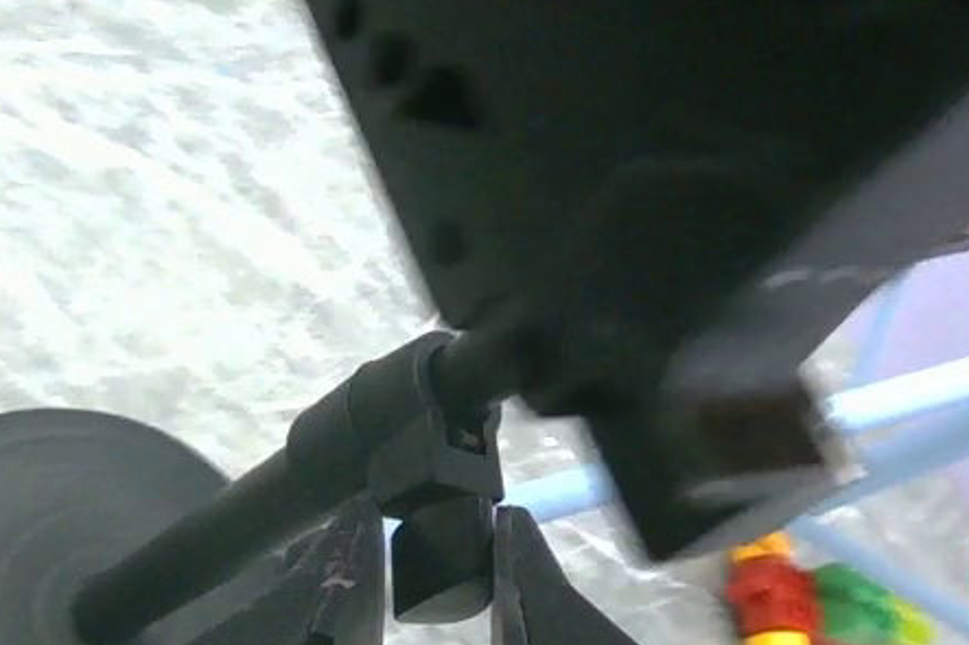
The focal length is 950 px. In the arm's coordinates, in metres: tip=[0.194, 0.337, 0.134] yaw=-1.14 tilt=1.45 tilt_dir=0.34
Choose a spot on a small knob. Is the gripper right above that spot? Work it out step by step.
Small knob: at (440, 569)
Where the gripper would land: (437, 525)
Gap right in the picture ≈ -0.004 m
Gap up in the picture ≈ -0.010 m
Picture right, in the arm's axes = (cos(yaw), sin(yaw)) = (cos(-1.14), sin(-1.14)) = (0.418, -0.909)
Picture up, in the arm's axes = (-sin(yaw), cos(yaw)) = (0.909, 0.418)
Move = gap right × picture right + gap up × picture up = -0.004 × (0.418, -0.909) + (-0.010) × (0.909, 0.418) = (-0.011, -0.001) m
Target = tip + move = (0.194, 0.337) + (-0.011, -0.001) = (0.183, 0.336) m
Distance to move = √((-0.011)² + (-0.001)²) = 0.011 m
Lined up (within 0.02 m)? 0.011 < 0.02, so yes
